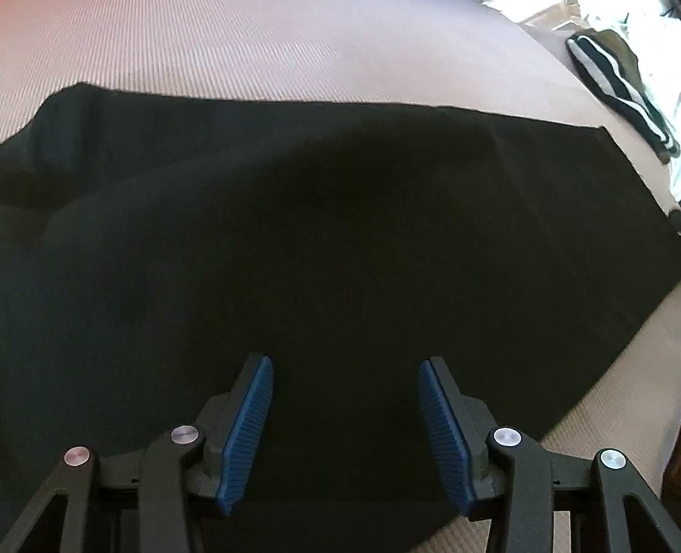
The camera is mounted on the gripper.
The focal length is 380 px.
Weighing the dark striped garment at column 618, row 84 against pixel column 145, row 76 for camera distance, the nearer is pixel column 145, row 76.
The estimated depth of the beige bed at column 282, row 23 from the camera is 26.2 cm.
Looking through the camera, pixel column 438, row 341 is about 14.5 cm away.
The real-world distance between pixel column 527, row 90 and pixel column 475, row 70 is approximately 7.6 cm.
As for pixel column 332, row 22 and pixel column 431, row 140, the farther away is pixel column 332, row 22.
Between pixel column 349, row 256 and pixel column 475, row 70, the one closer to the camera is pixel column 349, row 256.
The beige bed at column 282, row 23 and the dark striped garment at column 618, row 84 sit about 78.6 cm from each other.
